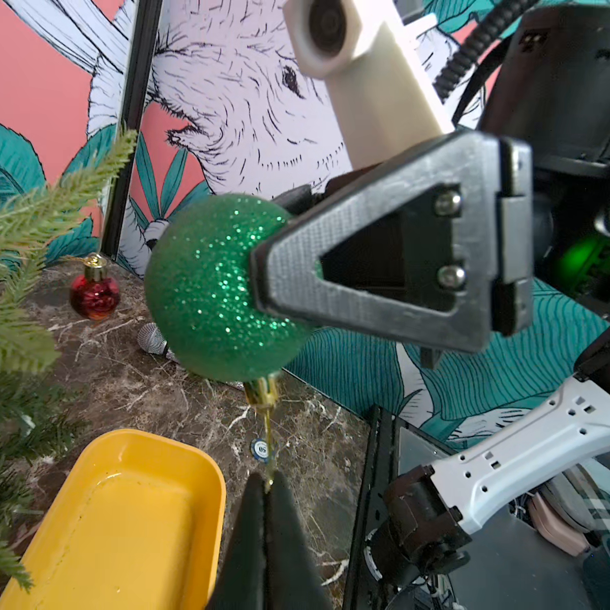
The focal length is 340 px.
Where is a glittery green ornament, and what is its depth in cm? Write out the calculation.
Pixel: (228, 341)
Edge pixels: (205, 199), (242, 380)
Span in pixels = sqrt((242 - 205)^2 + (380 - 199)^2) = 185 px
Physical span ≈ 4.8 cm
Depth = focal length * physical span / span in pixels = 340 * 4.8 / 185 = 8.8 cm
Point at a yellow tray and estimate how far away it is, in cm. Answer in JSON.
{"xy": [126, 541], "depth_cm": 36.7}
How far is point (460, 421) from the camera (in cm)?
67.6
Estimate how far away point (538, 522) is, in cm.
60.2
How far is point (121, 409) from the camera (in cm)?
50.0
